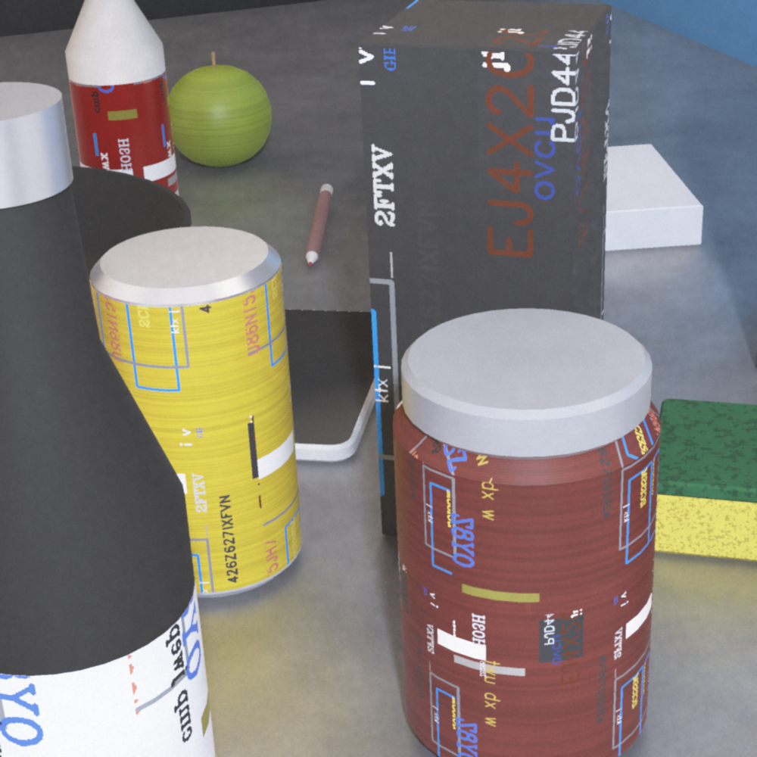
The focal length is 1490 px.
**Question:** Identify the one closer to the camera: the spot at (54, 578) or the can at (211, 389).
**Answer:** the spot at (54, 578)

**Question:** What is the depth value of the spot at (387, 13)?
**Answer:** ~139.6 cm

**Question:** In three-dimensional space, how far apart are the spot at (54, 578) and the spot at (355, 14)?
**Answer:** ~115.5 cm

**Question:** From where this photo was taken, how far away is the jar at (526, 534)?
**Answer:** ~40.2 cm

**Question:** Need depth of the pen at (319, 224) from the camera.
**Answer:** ~86.9 cm

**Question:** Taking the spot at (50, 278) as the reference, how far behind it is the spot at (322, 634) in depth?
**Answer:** ~22.2 cm

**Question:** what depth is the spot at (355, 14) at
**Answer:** ~139.6 cm

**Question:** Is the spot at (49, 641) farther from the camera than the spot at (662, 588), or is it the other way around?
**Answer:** the spot at (662, 588)

